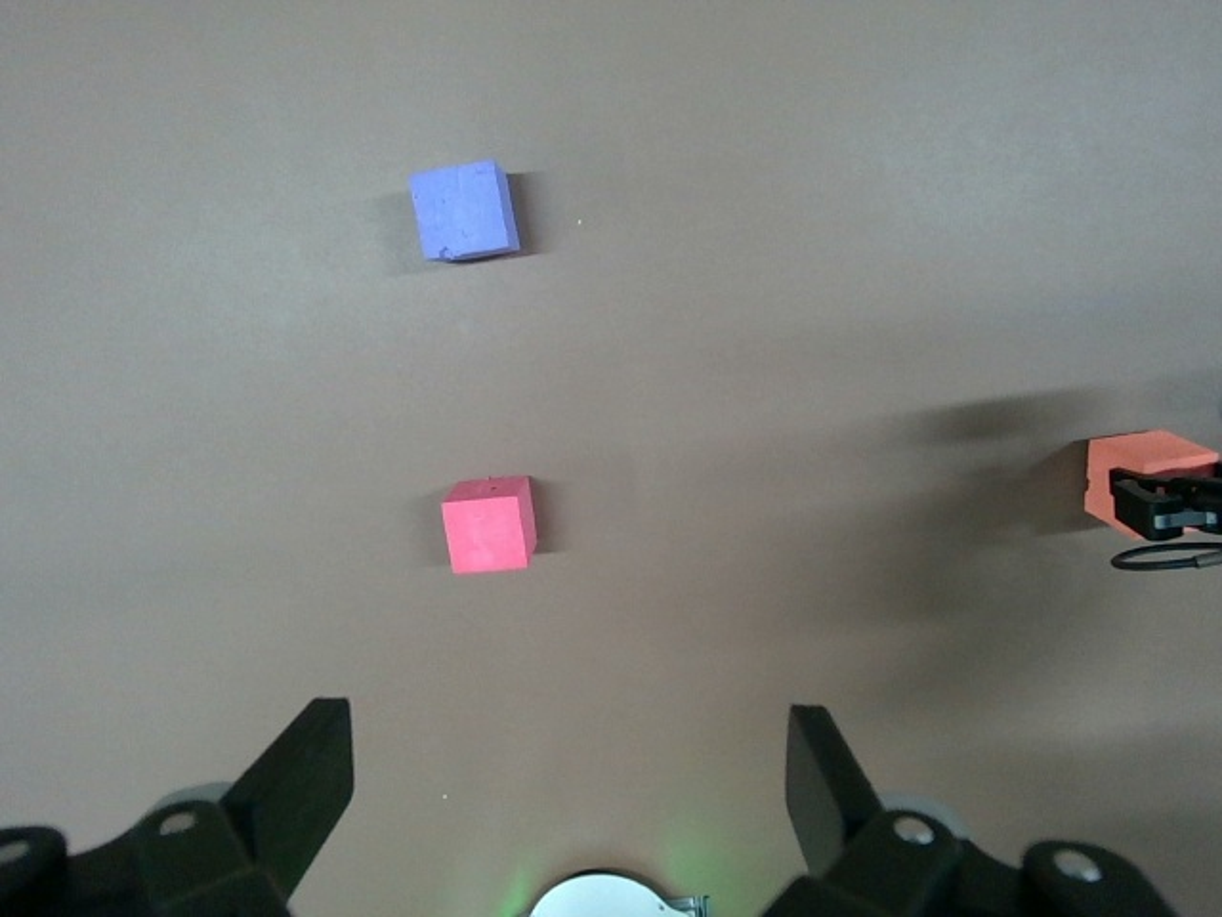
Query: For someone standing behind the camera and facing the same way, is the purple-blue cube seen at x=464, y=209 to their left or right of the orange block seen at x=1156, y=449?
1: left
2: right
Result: 1
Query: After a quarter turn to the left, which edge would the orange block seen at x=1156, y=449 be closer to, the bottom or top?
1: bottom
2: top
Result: 2
